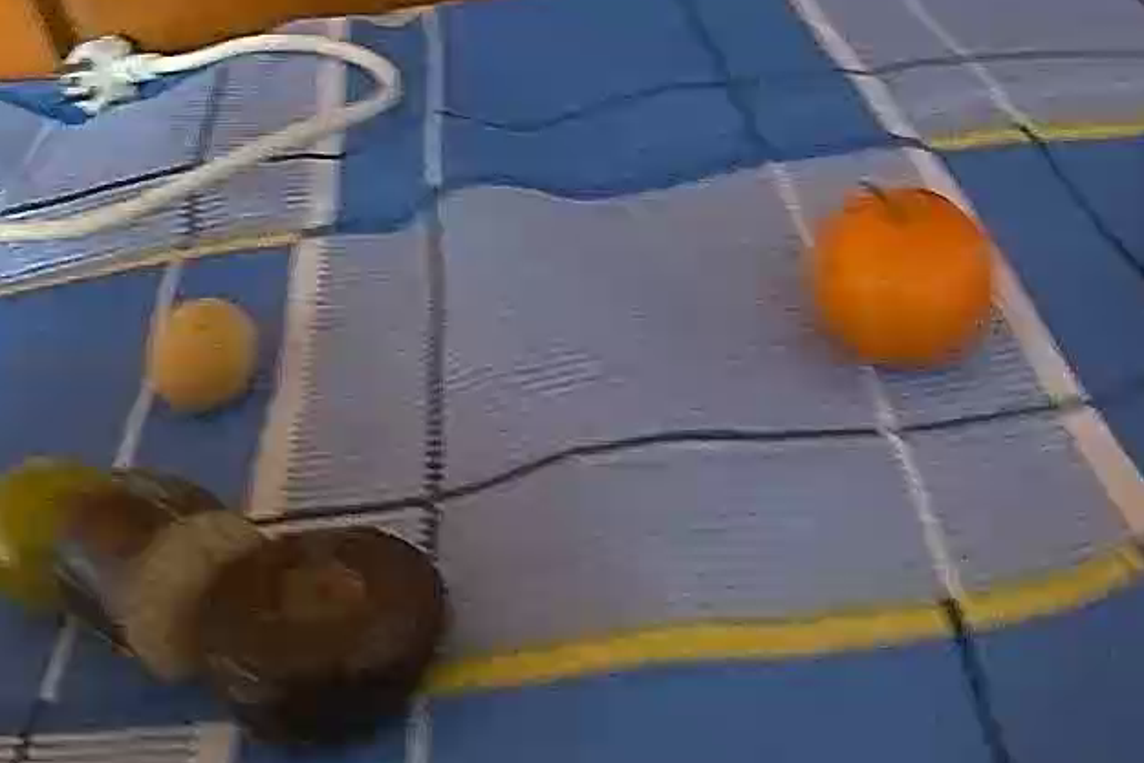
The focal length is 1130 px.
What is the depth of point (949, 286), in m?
0.203
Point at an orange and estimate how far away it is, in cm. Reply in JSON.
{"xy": [899, 275], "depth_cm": 20.4}
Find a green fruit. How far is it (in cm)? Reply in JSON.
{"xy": [17, 533], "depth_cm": 21.5}
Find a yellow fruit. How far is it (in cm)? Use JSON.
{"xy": [200, 354], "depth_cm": 26.0}
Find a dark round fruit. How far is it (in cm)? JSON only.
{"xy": [324, 617], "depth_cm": 18.5}
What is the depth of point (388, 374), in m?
0.258
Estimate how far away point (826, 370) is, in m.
0.226
